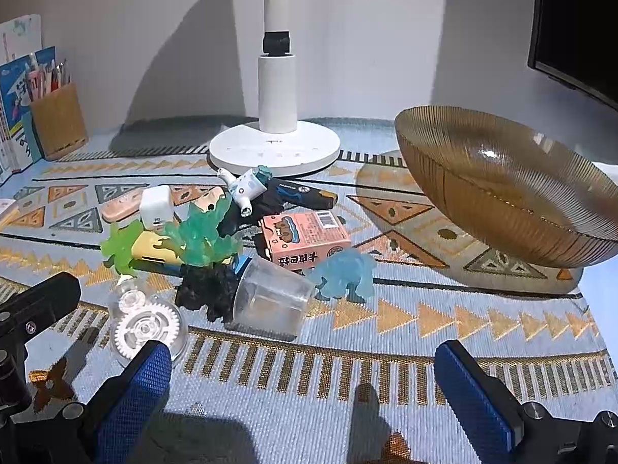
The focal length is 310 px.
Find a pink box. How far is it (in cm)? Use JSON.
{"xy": [301, 239], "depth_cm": 21.0}
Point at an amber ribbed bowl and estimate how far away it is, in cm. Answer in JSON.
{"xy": [513, 187], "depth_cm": 31.3}
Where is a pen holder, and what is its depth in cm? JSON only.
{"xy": [55, 113], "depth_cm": 37.1}
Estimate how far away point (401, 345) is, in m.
0.17
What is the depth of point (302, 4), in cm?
32.1
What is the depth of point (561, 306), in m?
0.18
